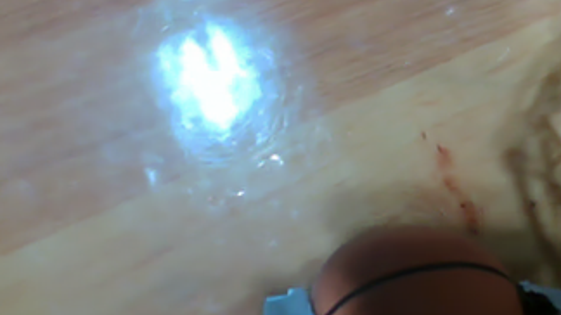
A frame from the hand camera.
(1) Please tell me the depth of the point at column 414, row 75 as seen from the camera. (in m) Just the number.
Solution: 0.427
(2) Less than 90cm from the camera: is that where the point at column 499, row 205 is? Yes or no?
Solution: yes
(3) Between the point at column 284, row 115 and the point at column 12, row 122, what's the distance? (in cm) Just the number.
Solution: 14.7
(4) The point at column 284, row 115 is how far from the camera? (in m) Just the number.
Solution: 0.426
